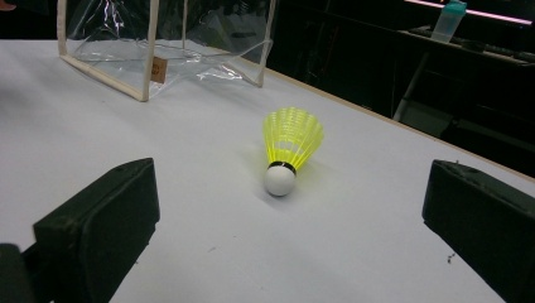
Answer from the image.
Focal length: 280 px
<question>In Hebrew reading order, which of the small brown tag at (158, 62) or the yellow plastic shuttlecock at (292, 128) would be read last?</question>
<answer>The small brown tag</answer>
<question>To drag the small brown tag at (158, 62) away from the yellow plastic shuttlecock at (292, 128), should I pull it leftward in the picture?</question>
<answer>Yes</answer>
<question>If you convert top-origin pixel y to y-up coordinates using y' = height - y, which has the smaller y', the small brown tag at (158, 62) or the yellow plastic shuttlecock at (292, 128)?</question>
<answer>The yellow plastic shuttlecock</answer>
